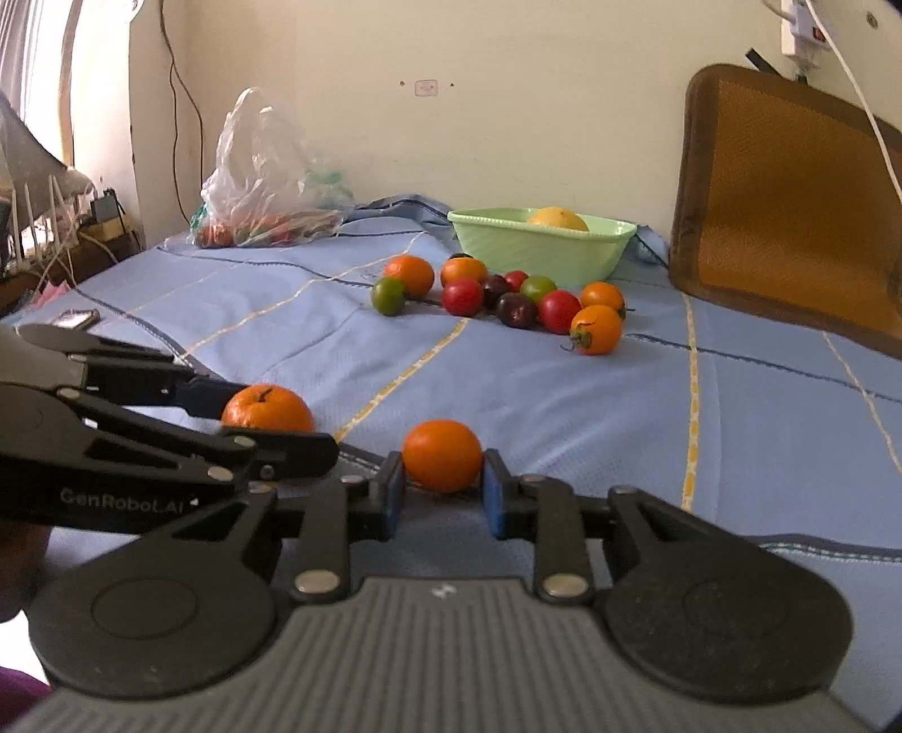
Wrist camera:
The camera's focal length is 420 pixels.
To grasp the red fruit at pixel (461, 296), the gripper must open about 3 cm.
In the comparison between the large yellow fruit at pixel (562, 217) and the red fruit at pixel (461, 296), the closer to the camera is the red fruit.
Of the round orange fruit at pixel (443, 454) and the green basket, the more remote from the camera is the green basket.
